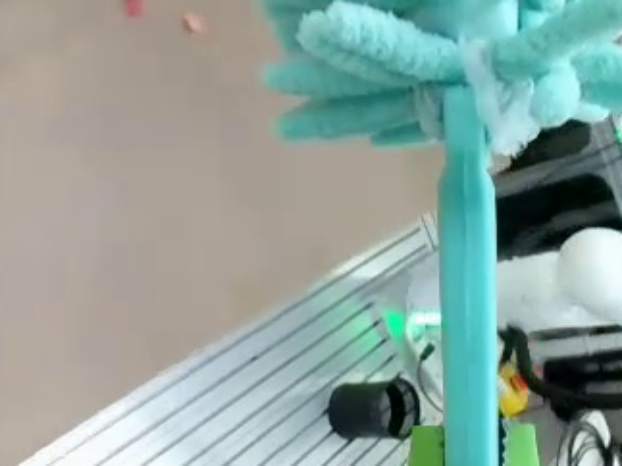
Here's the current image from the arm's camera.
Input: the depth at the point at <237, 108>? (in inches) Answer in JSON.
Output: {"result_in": 29.8}
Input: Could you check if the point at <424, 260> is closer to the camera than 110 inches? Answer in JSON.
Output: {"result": true}
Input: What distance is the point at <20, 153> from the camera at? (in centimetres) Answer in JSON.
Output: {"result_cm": 57.9}
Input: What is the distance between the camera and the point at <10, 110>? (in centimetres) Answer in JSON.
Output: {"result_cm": 57.9}
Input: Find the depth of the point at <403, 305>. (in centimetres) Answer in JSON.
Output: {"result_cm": 107.3}
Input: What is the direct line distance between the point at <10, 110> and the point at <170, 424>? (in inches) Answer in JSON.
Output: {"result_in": 15.6}
